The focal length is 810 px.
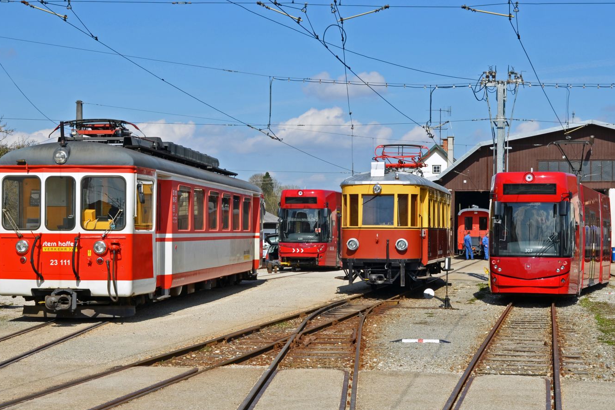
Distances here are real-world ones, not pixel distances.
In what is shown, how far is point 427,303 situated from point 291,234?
13.8 m

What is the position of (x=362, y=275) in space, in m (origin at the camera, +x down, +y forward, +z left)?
(1.66, 18.84, -1.27)

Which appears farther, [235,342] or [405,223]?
[405,223]

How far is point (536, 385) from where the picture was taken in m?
8.69

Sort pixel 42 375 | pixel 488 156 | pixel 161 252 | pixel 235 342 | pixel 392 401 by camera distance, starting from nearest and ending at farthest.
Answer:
1. pixel 392 401
2. pixel 42 375
3. pixel 235 342
4. pixel 161 252
5. pixel 488 156

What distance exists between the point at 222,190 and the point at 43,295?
6181 millimetres

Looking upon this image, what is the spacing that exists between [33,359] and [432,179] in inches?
1851

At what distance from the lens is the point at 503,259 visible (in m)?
17.2

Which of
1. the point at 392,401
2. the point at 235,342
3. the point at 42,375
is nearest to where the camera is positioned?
the point at 392,401

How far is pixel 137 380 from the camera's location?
877 cm

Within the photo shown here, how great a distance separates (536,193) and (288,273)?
14966 mm

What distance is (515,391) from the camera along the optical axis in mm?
8363

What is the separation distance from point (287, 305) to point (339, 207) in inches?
608

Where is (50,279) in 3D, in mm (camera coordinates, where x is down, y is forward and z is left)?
(1253, 13523, 4321)

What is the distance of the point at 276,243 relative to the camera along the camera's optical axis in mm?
38292

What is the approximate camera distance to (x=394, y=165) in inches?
949

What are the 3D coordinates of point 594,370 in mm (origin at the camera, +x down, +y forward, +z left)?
(2013, 9834, -3493)

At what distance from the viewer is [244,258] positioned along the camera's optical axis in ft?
70.1

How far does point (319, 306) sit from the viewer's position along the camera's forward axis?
56.6 feet

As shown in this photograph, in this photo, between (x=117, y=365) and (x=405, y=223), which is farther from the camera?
(x=405, y=223)

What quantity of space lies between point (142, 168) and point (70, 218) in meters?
1.47

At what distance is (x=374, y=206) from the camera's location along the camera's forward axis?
18.7 metres

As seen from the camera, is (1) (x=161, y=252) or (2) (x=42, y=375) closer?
(2) (x=42, y=375)
